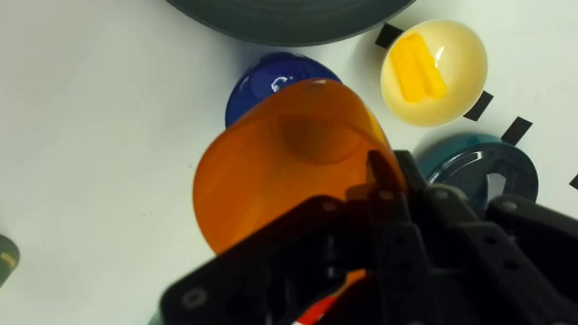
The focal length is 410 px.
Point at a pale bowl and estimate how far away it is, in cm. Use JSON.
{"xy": [463, 65], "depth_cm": 31.8}
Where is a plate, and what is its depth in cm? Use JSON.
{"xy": [299, 15], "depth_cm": 28.9}
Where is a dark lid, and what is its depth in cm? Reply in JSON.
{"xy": [468, 168], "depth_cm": 34.8}
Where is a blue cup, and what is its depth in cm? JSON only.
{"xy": [266, 81], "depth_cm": 24.0}
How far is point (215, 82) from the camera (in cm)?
31.3
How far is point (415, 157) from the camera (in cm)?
36.9
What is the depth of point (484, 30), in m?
0.335
